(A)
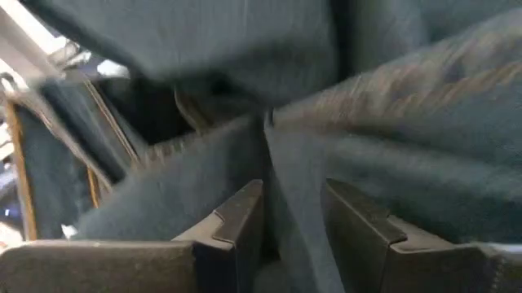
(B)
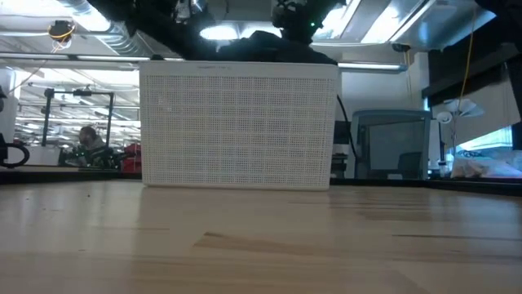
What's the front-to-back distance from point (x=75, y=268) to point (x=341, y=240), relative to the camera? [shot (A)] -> 4.7 centimeters
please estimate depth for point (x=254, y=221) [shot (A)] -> 8.1 centimeters
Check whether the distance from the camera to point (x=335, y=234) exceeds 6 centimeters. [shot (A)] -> yes
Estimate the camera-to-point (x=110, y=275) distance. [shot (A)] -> 3.6 centimeters
